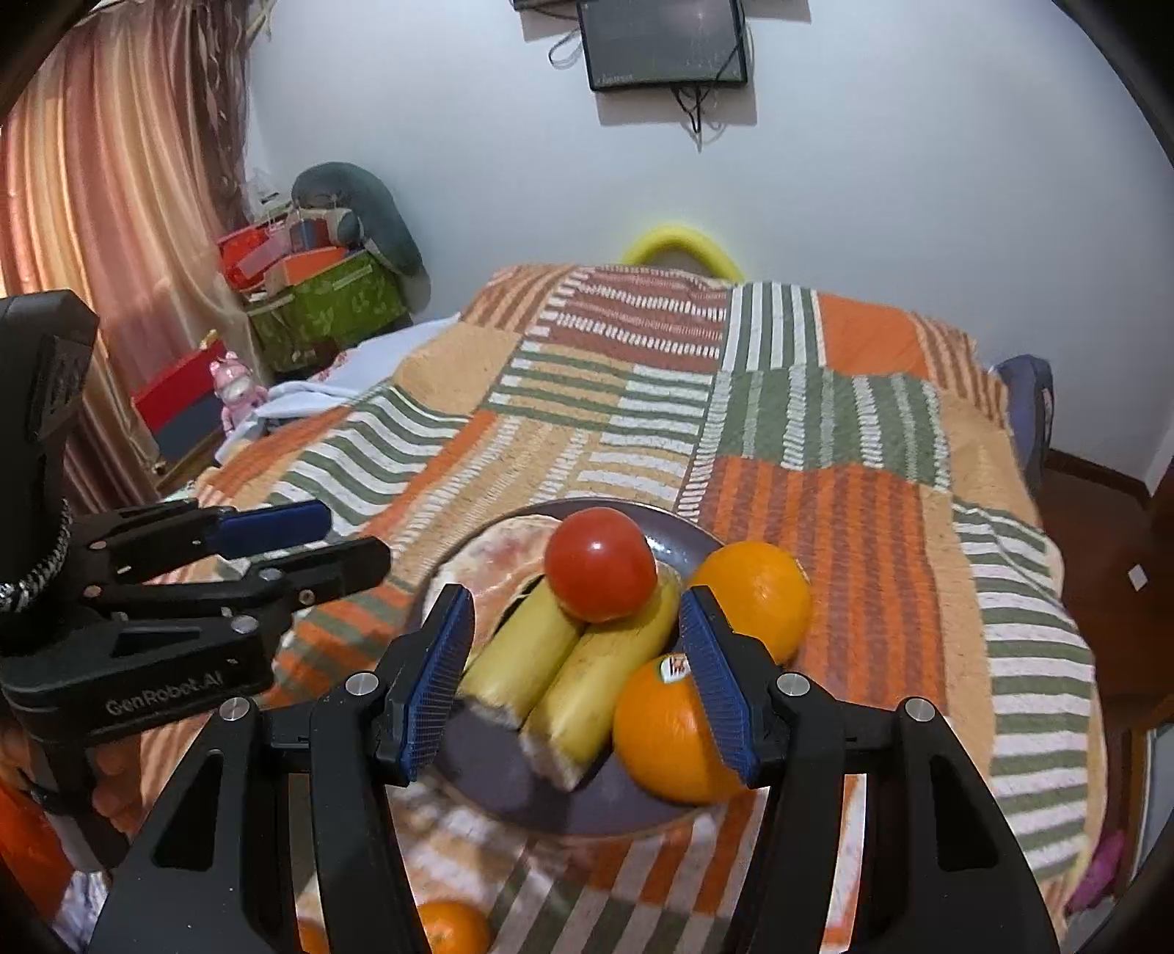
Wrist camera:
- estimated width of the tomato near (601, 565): 46 millimeters
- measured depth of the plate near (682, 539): 252 millimeters
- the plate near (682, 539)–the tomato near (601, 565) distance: 89 millimeters
